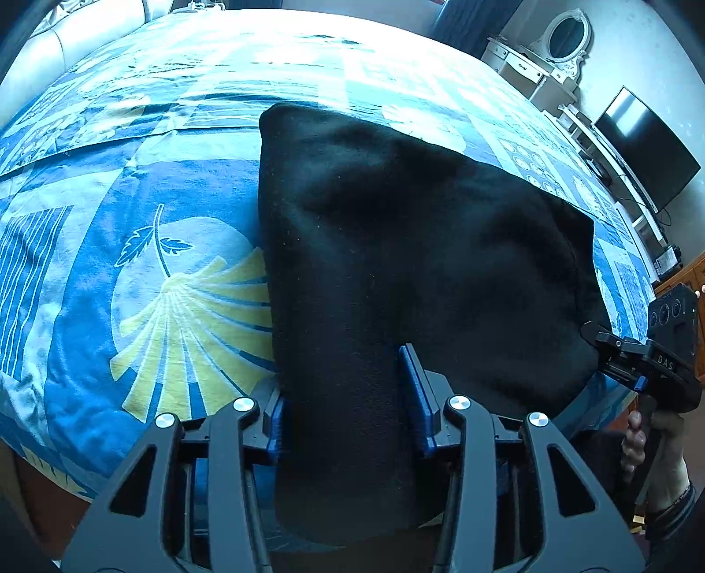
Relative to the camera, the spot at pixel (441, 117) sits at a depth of 35 cm.
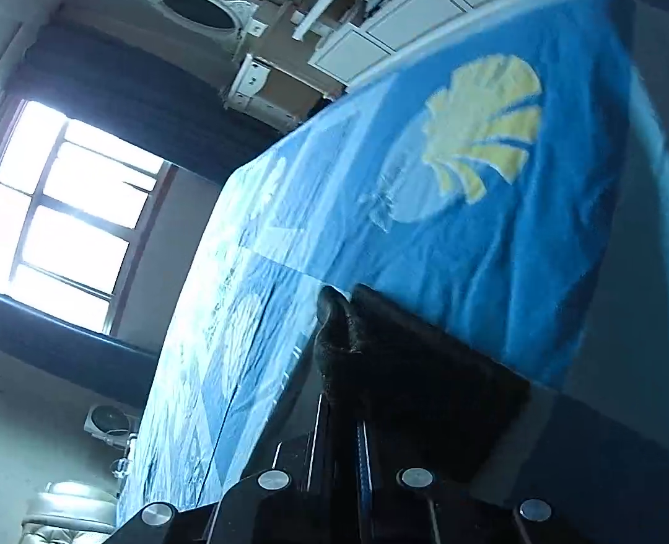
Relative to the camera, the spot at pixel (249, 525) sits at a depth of 6 cm.
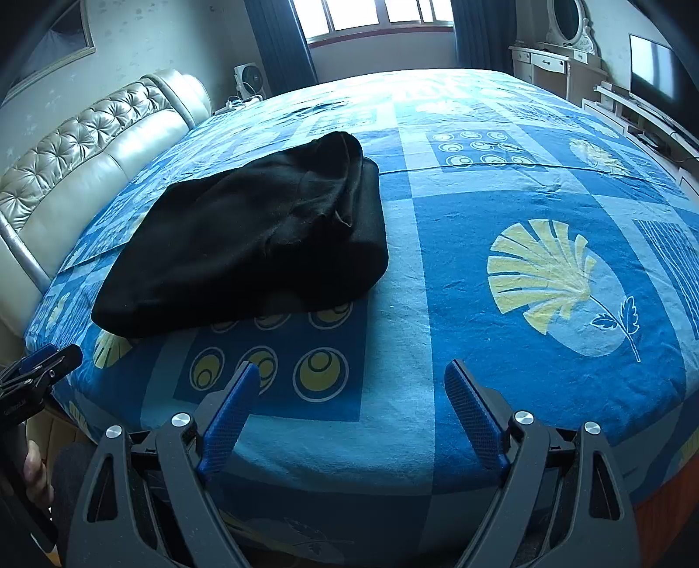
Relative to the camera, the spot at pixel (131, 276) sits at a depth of 21 cm.
